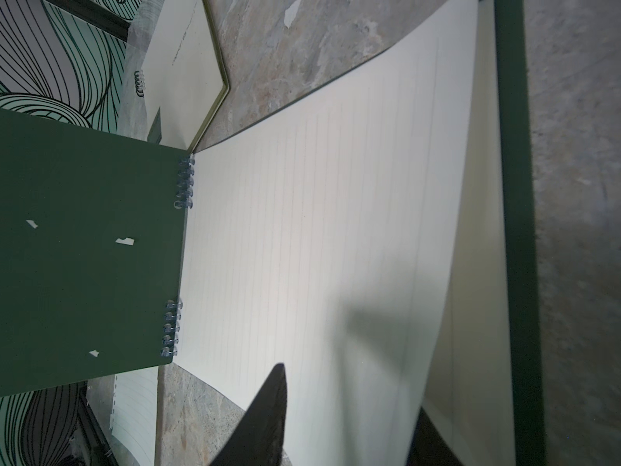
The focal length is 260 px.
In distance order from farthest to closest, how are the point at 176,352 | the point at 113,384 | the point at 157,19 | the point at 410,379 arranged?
1. the point at 157,19
2. the point at 113,384
3. the point at 176,352
4. the point at 410,379

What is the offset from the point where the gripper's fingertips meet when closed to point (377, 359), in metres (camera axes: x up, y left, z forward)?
(-0.001, -0.021, 0.016)

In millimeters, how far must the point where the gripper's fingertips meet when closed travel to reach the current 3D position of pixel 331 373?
35

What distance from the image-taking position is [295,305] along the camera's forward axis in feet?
0.476

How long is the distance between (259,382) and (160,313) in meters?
0.141

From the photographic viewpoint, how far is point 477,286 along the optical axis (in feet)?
0.285

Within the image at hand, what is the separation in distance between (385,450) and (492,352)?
59 millimetres

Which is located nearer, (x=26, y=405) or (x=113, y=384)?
(x=113, y=384)

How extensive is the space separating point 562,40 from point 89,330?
32.1cm

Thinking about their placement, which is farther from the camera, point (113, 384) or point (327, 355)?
point (113, 384)

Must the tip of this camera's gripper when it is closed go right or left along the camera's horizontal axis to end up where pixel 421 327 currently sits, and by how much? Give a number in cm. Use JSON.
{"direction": "right", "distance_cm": 3.6}

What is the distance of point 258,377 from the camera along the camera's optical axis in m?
0.164

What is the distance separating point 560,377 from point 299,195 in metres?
0.126

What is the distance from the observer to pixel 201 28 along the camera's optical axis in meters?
0.288

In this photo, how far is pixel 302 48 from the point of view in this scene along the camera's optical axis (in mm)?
168

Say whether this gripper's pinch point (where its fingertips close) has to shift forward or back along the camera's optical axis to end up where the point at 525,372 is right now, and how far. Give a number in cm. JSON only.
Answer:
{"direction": "back", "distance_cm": 1.9}

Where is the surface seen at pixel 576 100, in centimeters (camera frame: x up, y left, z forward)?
(3.7, -8.1, 7.3)

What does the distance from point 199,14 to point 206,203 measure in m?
0.206

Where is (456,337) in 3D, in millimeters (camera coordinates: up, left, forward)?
(-35, -52, 90)

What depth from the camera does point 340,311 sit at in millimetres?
125

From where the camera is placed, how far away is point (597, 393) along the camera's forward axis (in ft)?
0.214

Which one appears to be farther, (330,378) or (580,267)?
(330,378)

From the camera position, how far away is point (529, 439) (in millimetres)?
74

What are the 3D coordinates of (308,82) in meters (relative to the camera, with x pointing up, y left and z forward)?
(0.086, 0.000, 0.160)

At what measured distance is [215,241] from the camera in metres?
0.221

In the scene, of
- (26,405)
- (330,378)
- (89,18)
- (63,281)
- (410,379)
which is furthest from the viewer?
(89,18)

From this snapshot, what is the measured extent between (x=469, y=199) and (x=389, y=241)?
33mm
